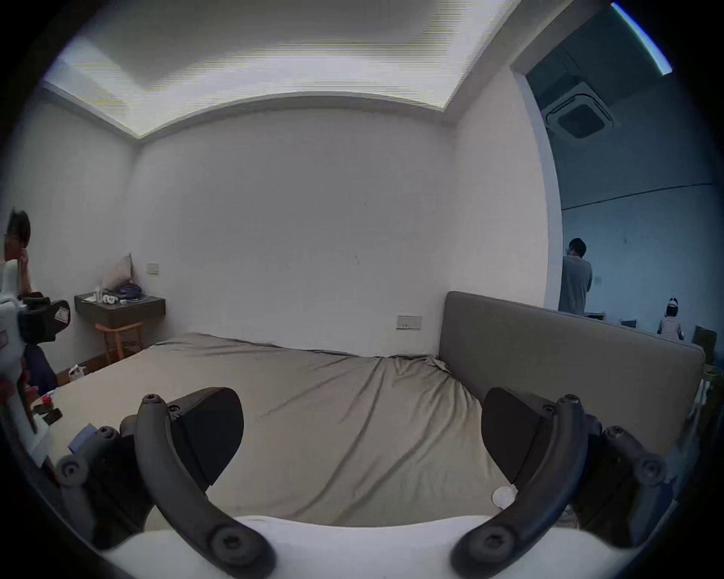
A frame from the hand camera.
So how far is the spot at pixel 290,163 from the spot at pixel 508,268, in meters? Somewhere around 1.536 m.
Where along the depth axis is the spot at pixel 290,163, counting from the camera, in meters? About 1.329 m from the camera.
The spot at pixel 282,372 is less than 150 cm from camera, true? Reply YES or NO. YES.
